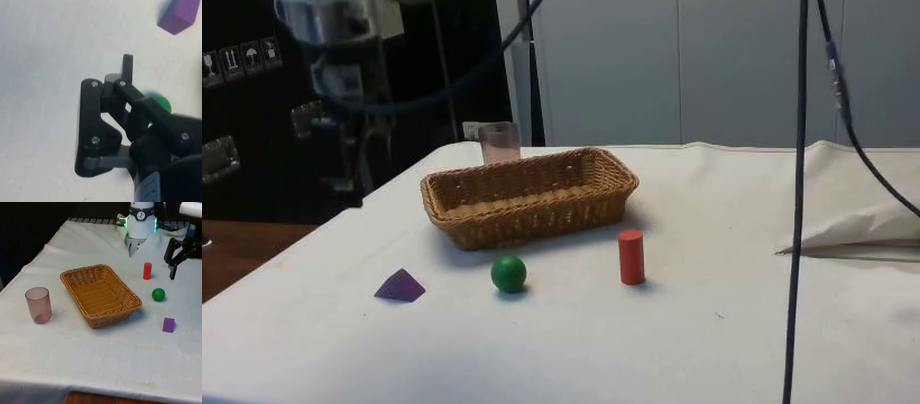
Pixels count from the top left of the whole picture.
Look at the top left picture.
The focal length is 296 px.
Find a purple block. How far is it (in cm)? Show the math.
Position in the image: (181, 11)
Edges: (170, 4), (195, 19)
Apparent size = sqrt((195 - 170)^2 + (19 - 4)^2) = 29 px
Real size ≈ 3.4 cm
Depth = focal length * real size / apparent size = 296 * 3.4 / 29 = 34.7 cm
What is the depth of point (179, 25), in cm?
35.3
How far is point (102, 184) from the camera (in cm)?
54.9
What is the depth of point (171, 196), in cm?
10.9
